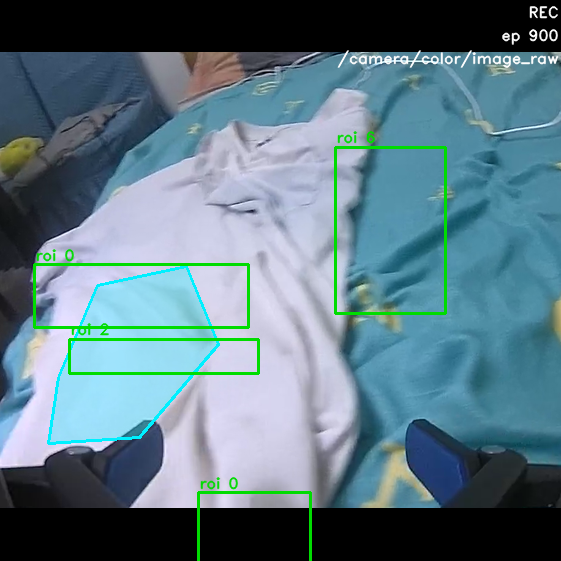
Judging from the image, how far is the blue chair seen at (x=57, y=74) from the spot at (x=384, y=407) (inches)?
58.0
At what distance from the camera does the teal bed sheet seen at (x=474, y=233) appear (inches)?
14.2
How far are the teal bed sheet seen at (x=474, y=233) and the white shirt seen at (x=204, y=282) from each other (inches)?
9.3
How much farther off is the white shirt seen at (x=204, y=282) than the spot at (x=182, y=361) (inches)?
2.8
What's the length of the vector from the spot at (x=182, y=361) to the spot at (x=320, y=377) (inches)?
4.9
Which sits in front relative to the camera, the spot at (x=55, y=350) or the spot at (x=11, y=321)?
spot at (x=55, y=350)
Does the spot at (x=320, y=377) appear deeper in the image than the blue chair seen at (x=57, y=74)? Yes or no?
No
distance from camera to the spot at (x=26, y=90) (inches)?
49.2
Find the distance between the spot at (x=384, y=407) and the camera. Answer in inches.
9.6
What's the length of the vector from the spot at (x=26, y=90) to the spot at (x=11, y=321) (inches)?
31.9
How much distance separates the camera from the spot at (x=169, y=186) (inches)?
22.3
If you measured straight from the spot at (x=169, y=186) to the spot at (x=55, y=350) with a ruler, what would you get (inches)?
10.4
